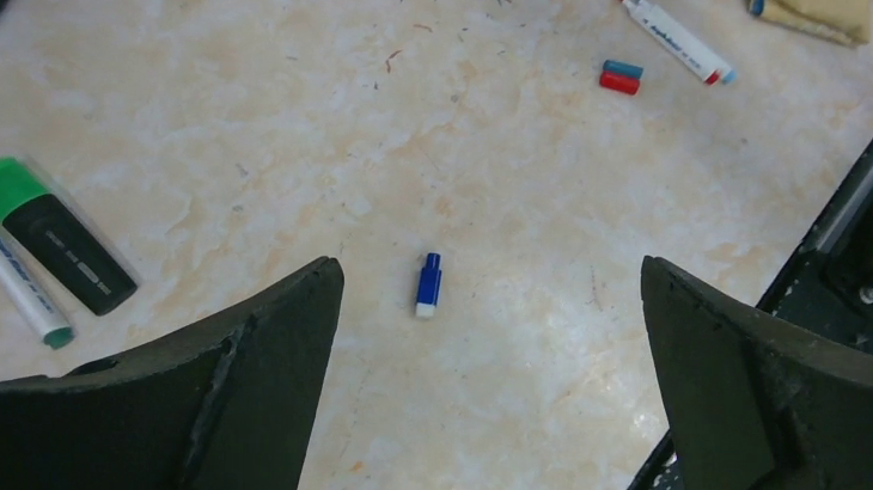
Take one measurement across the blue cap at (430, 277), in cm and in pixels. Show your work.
True size ≈ 4.1 cm
Edges: (423, 316), (435, 252)
Size in the image = √((435 - 423)² + (316 - 252)²) = 65 px
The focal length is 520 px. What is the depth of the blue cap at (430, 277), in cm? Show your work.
Distance from the camera = focal length × true size / size in the image = 520 × 4.1 / 65 = 32.8 cm
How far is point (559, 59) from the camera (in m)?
0.418
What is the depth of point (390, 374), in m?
0.309
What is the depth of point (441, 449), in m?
0.301
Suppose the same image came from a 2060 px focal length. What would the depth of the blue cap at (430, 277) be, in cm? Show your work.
Distance from the camera = focal length × true size / size in the image = 2060 × 4.1 / 65 = 129.9 cm
